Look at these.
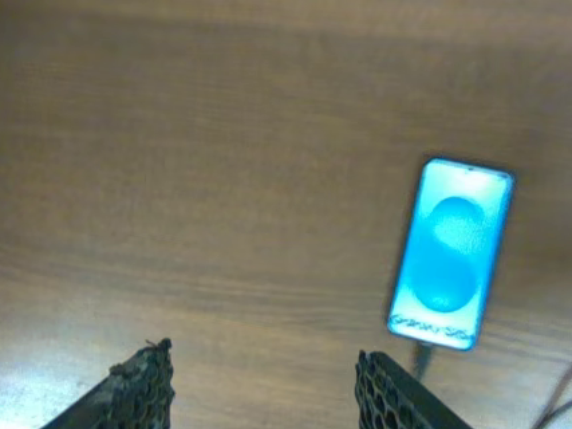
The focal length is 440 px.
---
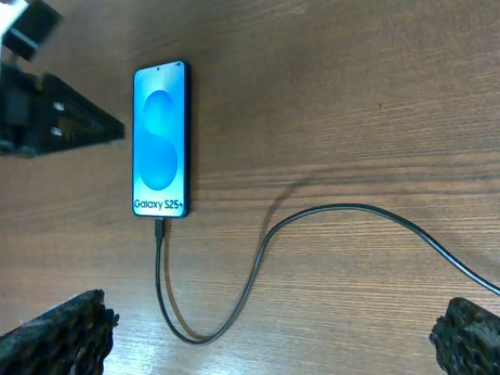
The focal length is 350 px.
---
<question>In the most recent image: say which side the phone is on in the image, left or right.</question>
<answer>left</answer>
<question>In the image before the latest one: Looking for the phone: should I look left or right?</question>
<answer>right</answer>
